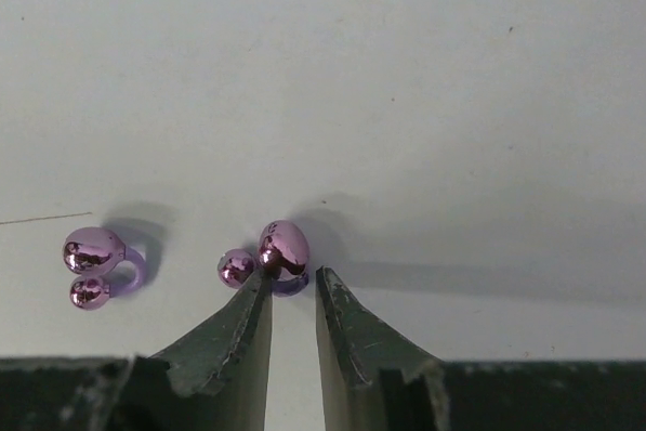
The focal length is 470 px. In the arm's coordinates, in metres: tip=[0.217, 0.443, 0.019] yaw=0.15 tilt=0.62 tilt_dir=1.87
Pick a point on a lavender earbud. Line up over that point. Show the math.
Lavender earbud: at (238, 263)
Where the gripper would land: (293, 276)
Offset right in the picture ≈ -0.017 m
Offset up in the picture ≈ 0.004 m
Picture right, in the arm's axes = (cos(yaw), sin(yaw)) = (cos(0.15), sin(0.15)) = (0.989, 0.149)
Picture up, in the arm's axes = (-sin(yaw), cos(yaw)) = (-0.149, 0.989)
Move = offset right · picture right + offset up · picture up = -0.017 · (0.989, 0.149) + 0.004 · (-0.149, 0.989) = (-0.017, 0.001) m
Goal = tip + move = (0.217, 0.443) + (-0.017, 0.001) = (0.200, 0.444) m
Length of the move = √((-0.017)² + 0.001²) = 0.017 m
Lined up to begin with (within 0.02 m)? 0.017 < 0.02, so yes
